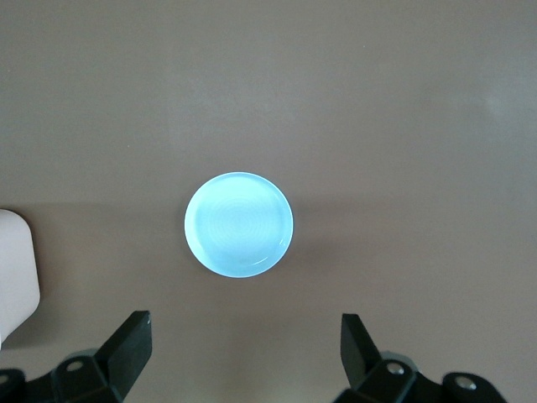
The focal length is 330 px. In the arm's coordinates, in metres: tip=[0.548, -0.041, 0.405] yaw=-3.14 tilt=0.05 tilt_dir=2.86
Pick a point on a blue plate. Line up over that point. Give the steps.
Blue plate: pixel (239, 216)
Spot straight below the gripper: (250, 206)
Error right in the picture ≈ -0.019 m
Error up in the picture ≈ -0.016 m
Picture right, in the arm's axes = (cos(yaw), sin(yaw)) = (cos(-3.14), sin(-3.14)) = (-1.000, -0.002)
Picture up, in the arm's axes = (-sin(yaw), cos(yaw)) = (0.002, -1.000)
Move = error right * picture right + error up * picture up = -0.019 * (-1.000, -0.002) + (-0.016) * (0.002, -1.000) = (0.019, 0.016) m
New position = tip + move = (0.548, -0.041) + (0.019, 0.016) = (0.567, -0.025) m
Length of the move = sqrt(0.019^2 + 0.016^2) = 0.025 m
Already lined up (within 0.02 m)? 0.025 >= 0.02, so no
